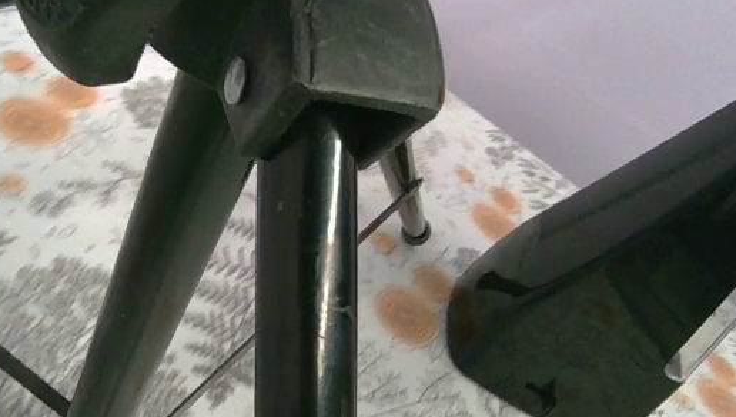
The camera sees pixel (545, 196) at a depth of 54.9cm.
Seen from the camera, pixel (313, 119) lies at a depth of 7.7cm.
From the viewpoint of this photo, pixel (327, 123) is 7.8cm away.
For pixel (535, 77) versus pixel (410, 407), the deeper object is pixel (535, 77).
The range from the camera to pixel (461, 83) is 66.3cm.
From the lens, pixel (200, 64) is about 8.6cm away.
